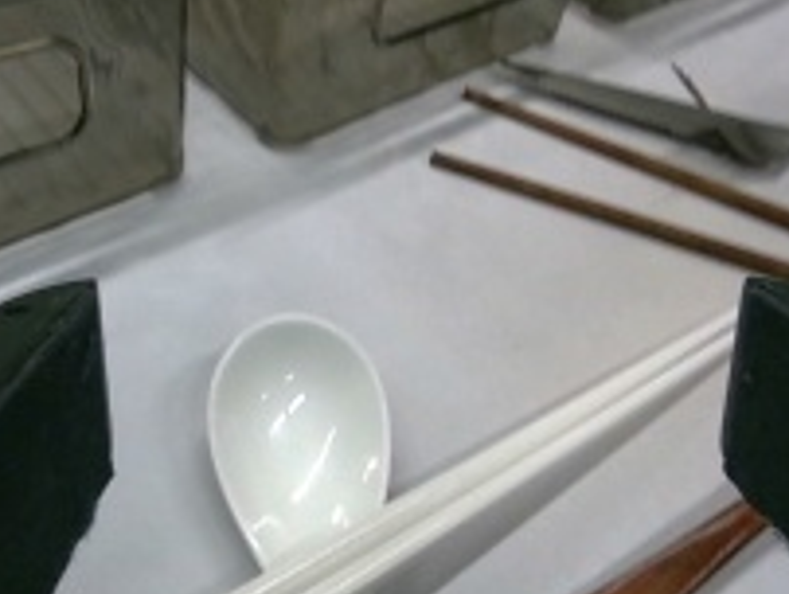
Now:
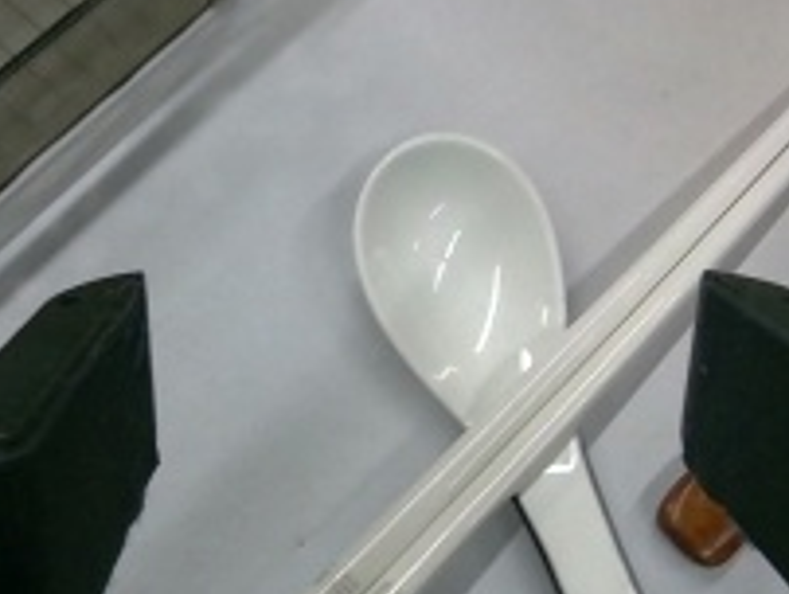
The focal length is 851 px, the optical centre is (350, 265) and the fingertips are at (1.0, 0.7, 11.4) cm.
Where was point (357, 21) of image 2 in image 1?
[271, 232]
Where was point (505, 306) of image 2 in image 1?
[332, 462]
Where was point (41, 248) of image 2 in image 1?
out of view
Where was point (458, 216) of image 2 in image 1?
[309, 384]
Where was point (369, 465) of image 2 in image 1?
out of view
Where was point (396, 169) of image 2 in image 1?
[267, 335]
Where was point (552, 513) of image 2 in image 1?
out of view
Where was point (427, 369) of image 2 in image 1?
[246, 515]
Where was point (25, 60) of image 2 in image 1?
out of view
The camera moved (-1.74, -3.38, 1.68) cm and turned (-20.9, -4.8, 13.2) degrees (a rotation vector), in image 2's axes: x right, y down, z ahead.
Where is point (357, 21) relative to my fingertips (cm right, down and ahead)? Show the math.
Match in image 1: (271, 232)
Lens distortion: small
Without the rotation = (271, 232) rotated by (20.9, 4.8, -13.2) degrees = (295, -82)
Disparity in y = -82 - 21 = -103 px
Pixels from centre = -82 - 265 = -347 px
Depth = (focal length * move down - pixels from centre * move ahead) / disparity = (851 * (-3.38) - (-347) * 1.68) / (-103) = (-2876.38 - (-582.96)) / (-103) = -2293.42 / (-103) = 22.3 cm
Right of the camera = (x - centre x) * depth / focal length = (357 - 350) * 22.3 / 851 = 0.2 cm
Down from the camera = (y - centre y) * depth / focal length = (21 - 265) * 22.3 / 851 = -6.4 cm
Offset = (right, down, depth) - fingertips = (0.2, -6.4, 22.3) - (1.0, 0.7, 11.4) = (-0.8, -7.1, 10.9) cm
Would closing now pinch that exact spot? no
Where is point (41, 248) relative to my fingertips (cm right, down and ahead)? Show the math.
Match in image 1: out of view, so can't triangulate
Estimated depth ~ 20.1 cm
Right of the camera = (x - centre x) * depth / focal length = (41 - 350) * 20.1 / 851 = -7.3 cm
Down from the camera = (y - centre y) * depth / focal length = (248 - 265) * 20.1 / 851 = -0.4 cm
Offset = (right, down, depth) - fingertips = (-7.3, -0.4, 20.1) - (1.0, 0.7, 11.4) = (-8.3, -1.1, 8.7) cm
Would closing now pinch that exact spot? no
